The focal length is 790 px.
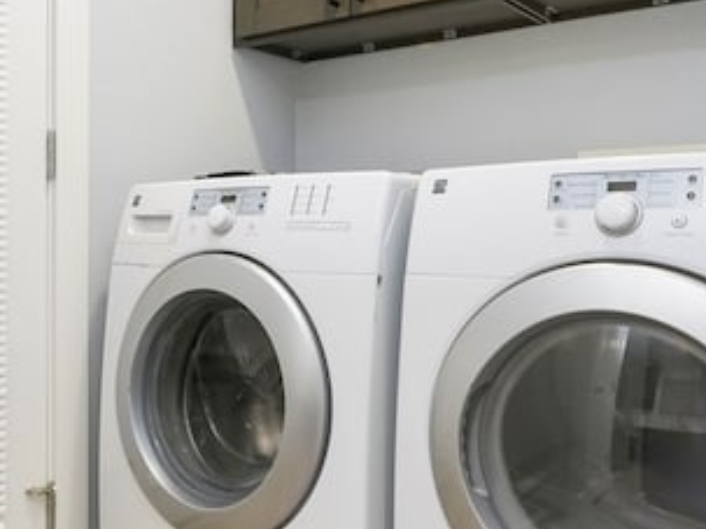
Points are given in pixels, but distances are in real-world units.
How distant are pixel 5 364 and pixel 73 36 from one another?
713 millimetres

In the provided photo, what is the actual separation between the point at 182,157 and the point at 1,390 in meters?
0.73

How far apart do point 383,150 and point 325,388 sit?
39.5 inches

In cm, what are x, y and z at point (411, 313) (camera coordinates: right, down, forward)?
(9, 8, 131)

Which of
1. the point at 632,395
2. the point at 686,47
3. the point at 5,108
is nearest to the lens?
the point at 632,395

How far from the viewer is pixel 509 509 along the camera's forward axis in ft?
4.18

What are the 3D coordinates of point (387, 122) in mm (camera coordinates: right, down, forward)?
(87, -394, 2194)

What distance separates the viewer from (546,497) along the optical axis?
1.28 meters

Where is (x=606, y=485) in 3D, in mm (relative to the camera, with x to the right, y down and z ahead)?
(358, 317, 1255)

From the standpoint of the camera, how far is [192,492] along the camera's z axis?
1527 millimetres

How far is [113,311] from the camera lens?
1.62 metres

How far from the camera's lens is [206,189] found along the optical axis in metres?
1.54

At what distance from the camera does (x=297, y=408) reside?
53.5 inches

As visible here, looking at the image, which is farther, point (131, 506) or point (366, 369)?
point (131, 506)

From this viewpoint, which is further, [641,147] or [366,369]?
[641,147]

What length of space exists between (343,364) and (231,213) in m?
0.36

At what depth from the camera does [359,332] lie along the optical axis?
133 cm

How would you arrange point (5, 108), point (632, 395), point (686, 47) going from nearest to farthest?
point (632, 395) → point (5, 108) → point (686, 47)

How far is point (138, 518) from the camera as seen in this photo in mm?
1580

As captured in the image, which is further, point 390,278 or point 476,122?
point 476,122

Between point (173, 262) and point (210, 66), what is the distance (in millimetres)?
701

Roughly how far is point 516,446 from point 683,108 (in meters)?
0.95

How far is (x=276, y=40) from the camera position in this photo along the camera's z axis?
2056 millimetres
